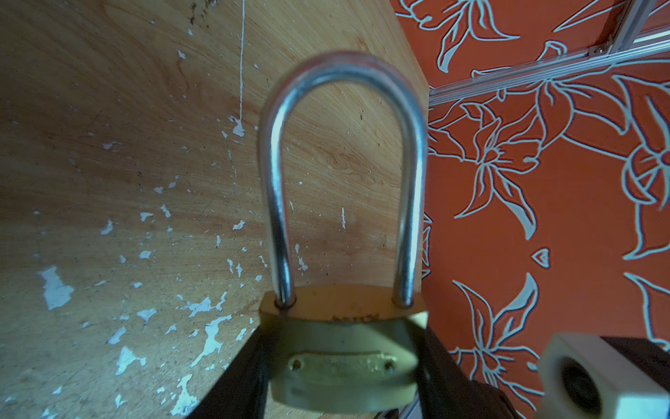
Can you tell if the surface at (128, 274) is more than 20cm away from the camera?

no

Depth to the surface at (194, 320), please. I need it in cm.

~17.1cm

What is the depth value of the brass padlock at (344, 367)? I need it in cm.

~7.5cm

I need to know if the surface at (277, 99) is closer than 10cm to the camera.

yes

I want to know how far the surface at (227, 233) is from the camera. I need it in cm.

~19.1cm

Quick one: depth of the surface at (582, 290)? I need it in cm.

~49.6cm

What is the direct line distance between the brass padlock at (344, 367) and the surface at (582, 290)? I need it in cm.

~67.4cm

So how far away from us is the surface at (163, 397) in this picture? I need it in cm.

~15.5cm

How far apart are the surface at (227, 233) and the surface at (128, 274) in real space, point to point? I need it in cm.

~6.4cm

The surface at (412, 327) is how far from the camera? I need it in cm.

~7.7cm

